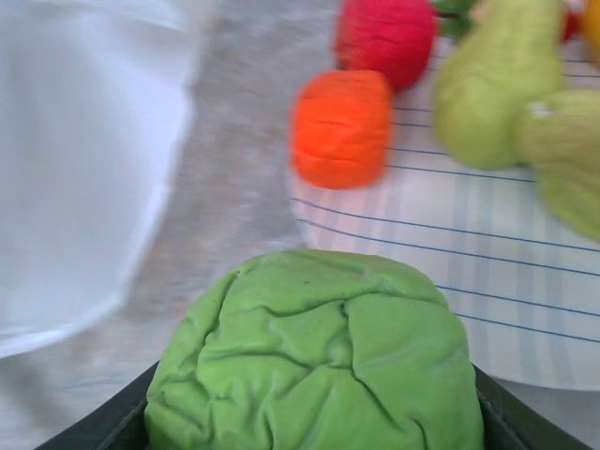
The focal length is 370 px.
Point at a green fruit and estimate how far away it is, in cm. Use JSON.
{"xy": [314, 370], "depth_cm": 6.5}
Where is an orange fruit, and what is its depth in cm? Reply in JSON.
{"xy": [340, 127], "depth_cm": 16.8}
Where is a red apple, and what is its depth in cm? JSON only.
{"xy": [386, 37], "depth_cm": 19.6}
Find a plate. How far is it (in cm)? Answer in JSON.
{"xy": [487, 281], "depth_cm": 17.7}
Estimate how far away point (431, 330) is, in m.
0.071
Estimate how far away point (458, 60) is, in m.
0.178
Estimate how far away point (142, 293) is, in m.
0.214
